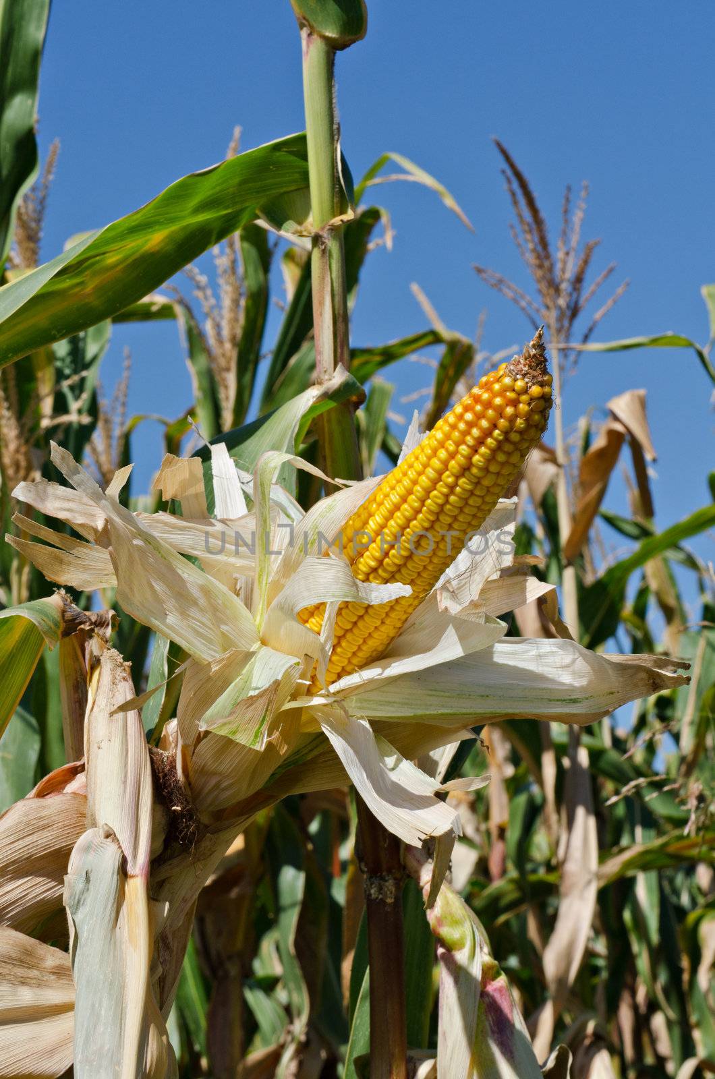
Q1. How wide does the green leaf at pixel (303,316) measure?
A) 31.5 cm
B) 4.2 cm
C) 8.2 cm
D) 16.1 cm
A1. C

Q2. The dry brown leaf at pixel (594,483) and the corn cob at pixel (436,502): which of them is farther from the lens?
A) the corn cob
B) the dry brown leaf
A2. B

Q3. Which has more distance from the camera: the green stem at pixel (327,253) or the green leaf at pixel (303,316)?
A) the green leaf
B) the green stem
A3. A

